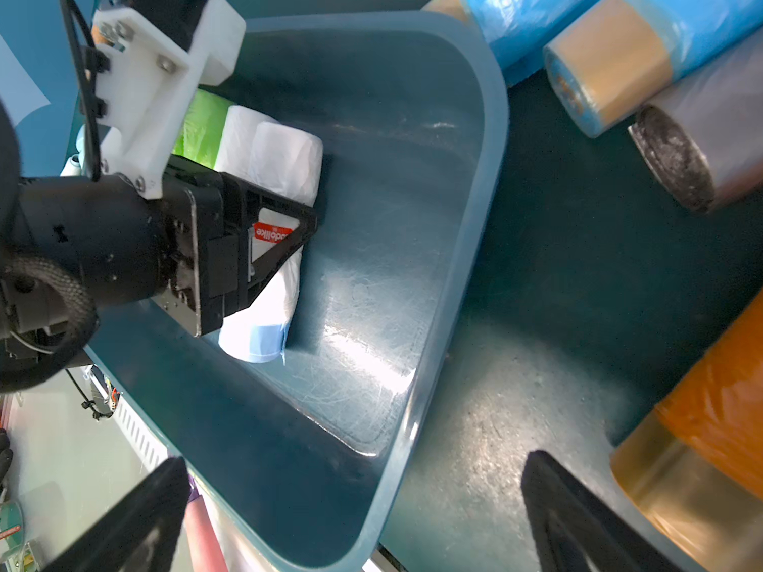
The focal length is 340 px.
Input: Which half of the photo should I crop off to remove the green roll seen at (197, 144), left or right?
Output: Left
Input: Suppose a sheet of paper hides the photo's left half. Would most of the green roll seen at (197, 144) be hidden?
Output: Yes
Input: Would an arrow drawn from the gripper pointing away from the dark grey roll seen at (730, 129) aim to the right or left?
Output: Left
